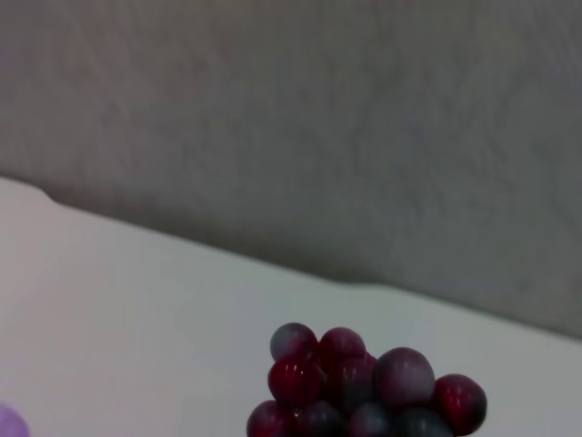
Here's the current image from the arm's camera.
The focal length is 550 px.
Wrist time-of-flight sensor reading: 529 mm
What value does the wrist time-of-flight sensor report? 529 mm
Quick sanity check: the spot at pixel [30, 87] more than 100 centimeters out from the camera? Return JSON. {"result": false}
Along the viewing direction, how far away is the spot at pixel [245, 180] in centimetres? Return JSON. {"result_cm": 55.1}
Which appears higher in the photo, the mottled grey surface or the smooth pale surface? The mottled grey surface
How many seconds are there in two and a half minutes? There are 150 seconds in two and a half minutes.
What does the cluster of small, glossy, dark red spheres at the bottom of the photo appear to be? A bunch of grapes, possibly artificial
Report the depth value at the grey wall at [291, 119]. (in centimetres) Return JSON. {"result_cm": 51.3}
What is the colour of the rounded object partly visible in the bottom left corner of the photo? Light purple
